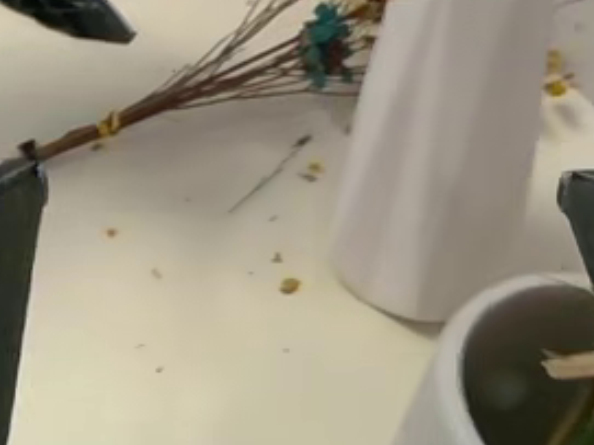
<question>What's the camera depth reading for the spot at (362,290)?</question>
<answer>Approximately 334 millimetres</answer>
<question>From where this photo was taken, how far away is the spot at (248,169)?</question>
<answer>Approximately 390 millimetres</answer>
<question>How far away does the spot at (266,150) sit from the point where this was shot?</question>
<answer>Approximately 401 millimetres</answer>
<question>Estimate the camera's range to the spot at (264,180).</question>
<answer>Approximately 387 millimetres</answer>
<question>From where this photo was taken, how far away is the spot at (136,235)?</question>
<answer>Approximately 357 millimetres</answer>
